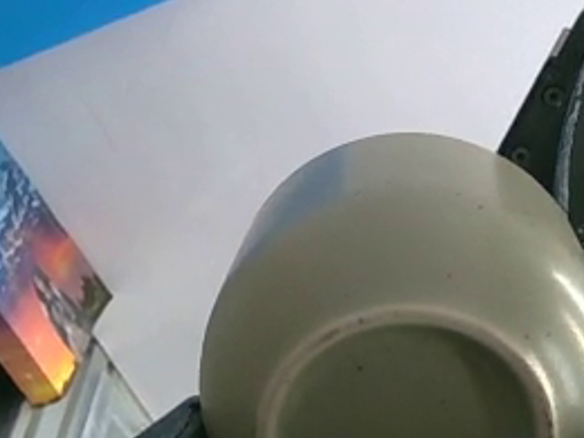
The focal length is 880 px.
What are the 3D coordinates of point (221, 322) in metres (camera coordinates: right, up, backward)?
(-0.010, -0.014, -0.122)

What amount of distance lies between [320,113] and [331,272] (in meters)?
0.63

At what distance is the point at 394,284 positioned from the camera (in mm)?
110

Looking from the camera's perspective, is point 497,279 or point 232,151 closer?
point 497,279

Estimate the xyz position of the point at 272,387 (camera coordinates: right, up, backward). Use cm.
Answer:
(-0.2, -2.2, -11.3)

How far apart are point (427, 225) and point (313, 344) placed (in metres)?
0.02

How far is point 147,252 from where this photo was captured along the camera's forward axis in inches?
31.23

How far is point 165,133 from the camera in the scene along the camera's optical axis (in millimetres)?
744

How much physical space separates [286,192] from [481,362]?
1.76 inches

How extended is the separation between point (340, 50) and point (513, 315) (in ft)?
2.05

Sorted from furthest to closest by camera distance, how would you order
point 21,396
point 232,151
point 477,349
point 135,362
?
point 135,362, point 232,151, point 21,396, point 477,349

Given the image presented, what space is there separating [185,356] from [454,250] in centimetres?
75.0

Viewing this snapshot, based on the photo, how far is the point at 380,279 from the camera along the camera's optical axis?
0.11 metres

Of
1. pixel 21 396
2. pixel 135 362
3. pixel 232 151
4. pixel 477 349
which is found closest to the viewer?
pixel 477 349

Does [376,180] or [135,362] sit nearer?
[376,180]

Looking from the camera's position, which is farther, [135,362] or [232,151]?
[135,362]

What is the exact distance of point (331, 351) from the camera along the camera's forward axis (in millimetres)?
110

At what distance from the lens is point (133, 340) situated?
0.83 meters

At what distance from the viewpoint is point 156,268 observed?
0.80 meters

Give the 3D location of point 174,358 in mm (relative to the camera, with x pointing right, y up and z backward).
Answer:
(-110, -133, -843)

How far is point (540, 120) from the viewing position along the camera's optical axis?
0.757 ft

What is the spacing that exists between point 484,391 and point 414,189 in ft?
0.10

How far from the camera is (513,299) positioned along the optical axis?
0.11 m
